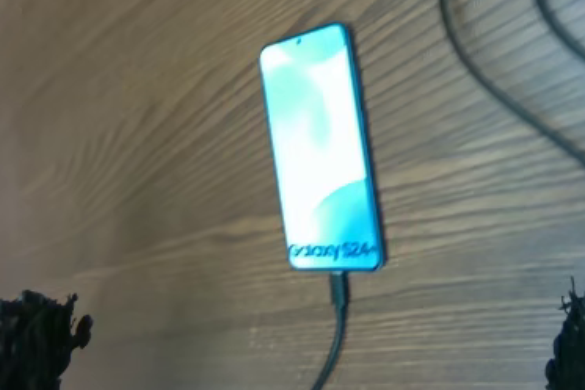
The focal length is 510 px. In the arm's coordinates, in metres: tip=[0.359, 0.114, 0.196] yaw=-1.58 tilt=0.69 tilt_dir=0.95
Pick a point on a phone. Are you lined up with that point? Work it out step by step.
Phone: at (331, 220)
Spot straight below the gripper: (541, 187)
Error right in the image ≈ -0.126 m
Error up in the image ≈ -0.031 m
Image right, in the arm's axes = (cos(yaw), sin(yaw)) = (cos(-1.58), sin(-1.58)) = (-0.009, -1.000)
Image up, in the arm's axes = (-sin(yaw), cos(yaw)) = (1.000, -0.009)
Move = error right · image right + error up · image up = -0.126 · (-0.009, -1.000) + (-0.031) · (1.000, -0.009) = (-0.030, 0.126) m
New position = tip + move = (0.359, 0.114) + (-0.030, 0.126) = (0.329, 0.240) m
Distance to move = √((-0.030)² + 0.126²) = 0.130 m
Lined up (within 0.02 m)? 0.130 ≥ 0.02, so no
